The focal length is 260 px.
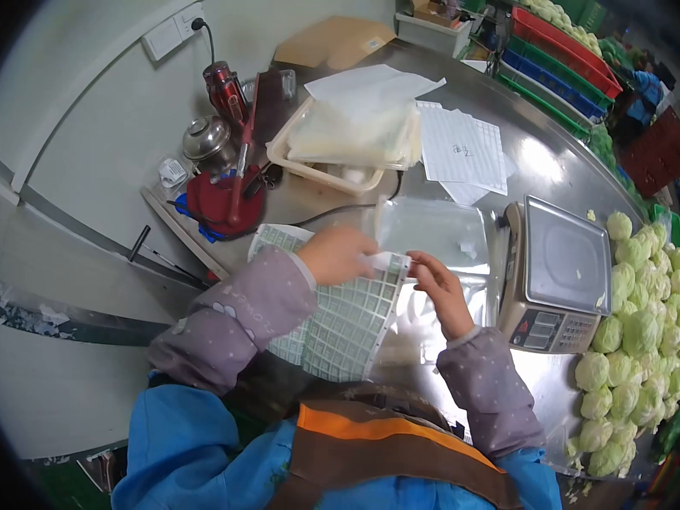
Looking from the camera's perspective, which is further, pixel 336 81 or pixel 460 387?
pixel 336 81

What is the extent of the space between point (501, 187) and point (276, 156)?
588 mm

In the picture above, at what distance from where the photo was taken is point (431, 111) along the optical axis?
0.687 m

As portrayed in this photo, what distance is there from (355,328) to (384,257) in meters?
0.132

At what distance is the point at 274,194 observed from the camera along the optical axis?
24.63 inches

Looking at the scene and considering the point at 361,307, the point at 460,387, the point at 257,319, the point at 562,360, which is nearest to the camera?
the point at 257,319

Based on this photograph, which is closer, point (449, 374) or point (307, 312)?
point (307, 312)

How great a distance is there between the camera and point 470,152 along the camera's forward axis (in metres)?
0.630

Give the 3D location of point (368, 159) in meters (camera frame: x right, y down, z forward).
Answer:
(0.056, -0.194, 0.506)

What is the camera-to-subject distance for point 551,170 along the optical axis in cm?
62.0

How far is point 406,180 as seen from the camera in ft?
1.996

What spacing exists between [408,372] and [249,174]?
1.868ft

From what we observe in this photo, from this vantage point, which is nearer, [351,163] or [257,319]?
[257,319]

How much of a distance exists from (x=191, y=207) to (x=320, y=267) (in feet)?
1.468

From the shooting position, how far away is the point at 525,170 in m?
0.621

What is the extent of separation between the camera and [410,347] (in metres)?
0.486

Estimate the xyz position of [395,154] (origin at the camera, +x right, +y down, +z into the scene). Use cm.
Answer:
(10.9, -20.1, 48.8)

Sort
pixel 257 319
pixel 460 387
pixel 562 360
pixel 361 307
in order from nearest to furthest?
1. pixel 257 319
2. pixel 460 387
3. pixel 361 307
4. pixel 562 360

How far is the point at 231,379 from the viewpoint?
0.883 ft

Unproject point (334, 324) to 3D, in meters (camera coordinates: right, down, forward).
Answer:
(-0.010, 0.115, 0.424)

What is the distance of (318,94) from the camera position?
0.575 m

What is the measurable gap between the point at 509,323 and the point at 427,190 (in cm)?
36.6

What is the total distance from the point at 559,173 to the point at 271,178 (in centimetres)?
91.8
